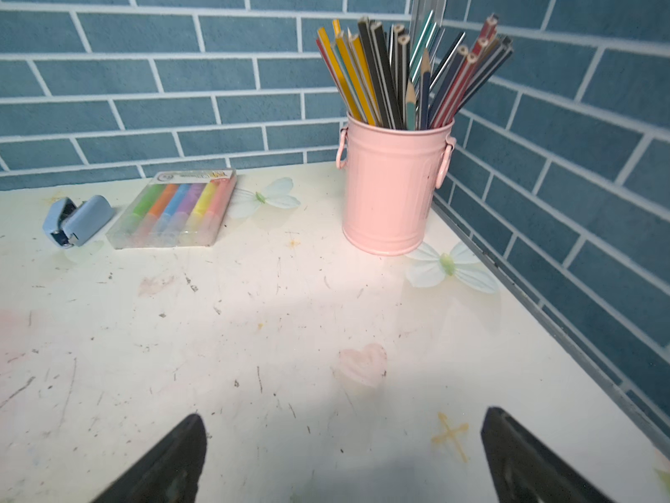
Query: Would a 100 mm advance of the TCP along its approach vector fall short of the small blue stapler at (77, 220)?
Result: Yes.
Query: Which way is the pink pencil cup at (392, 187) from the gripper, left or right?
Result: I'd say right.
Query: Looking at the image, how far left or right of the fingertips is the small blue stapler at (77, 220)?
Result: Best guess: 264 mm left.
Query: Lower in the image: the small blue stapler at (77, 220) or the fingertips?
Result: In the image, the fingertips appear lower than the small blue stapler at (77, 220).
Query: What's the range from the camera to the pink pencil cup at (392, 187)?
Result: Roughly 252 mm.
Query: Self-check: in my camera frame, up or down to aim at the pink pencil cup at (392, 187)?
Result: Shift up, then it points at the pink pencil cup at (392, 187).
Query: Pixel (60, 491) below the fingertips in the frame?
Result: Yes.
